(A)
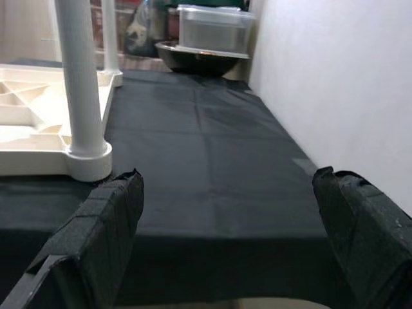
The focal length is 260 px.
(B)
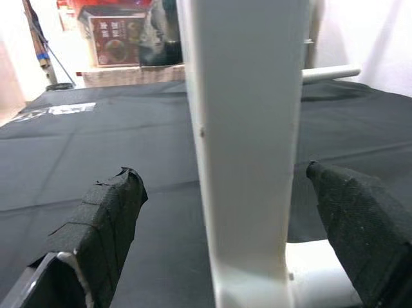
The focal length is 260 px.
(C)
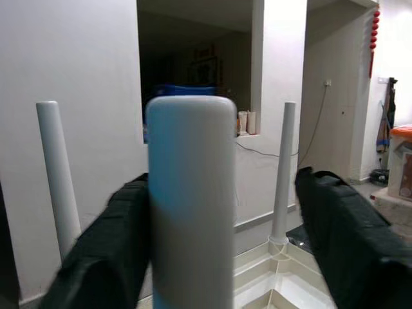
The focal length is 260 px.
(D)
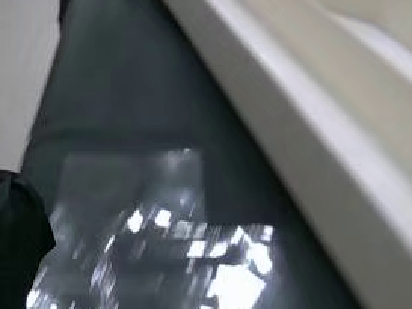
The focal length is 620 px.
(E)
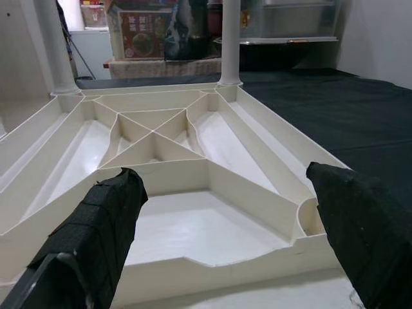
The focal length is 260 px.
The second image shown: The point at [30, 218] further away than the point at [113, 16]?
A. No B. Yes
A.
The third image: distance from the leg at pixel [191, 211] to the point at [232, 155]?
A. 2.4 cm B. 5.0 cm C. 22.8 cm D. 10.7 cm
A.
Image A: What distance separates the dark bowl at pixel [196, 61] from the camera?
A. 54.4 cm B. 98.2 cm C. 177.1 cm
B.
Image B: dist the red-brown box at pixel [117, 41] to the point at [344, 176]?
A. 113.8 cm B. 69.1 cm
A.
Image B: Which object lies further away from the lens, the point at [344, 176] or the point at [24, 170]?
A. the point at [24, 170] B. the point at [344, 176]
A.
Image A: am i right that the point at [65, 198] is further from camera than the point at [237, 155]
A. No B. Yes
A.
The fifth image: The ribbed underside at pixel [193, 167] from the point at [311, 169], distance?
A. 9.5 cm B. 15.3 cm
B.
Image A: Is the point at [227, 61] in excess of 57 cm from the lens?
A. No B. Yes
B.
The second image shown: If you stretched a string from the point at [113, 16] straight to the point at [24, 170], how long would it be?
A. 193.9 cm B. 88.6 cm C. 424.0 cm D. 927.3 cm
B.
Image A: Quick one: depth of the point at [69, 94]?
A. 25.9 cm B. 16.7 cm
A.
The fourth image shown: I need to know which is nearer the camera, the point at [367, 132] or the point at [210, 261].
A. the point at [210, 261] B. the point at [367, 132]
A.
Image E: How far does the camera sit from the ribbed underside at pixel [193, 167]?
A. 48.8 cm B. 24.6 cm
B.
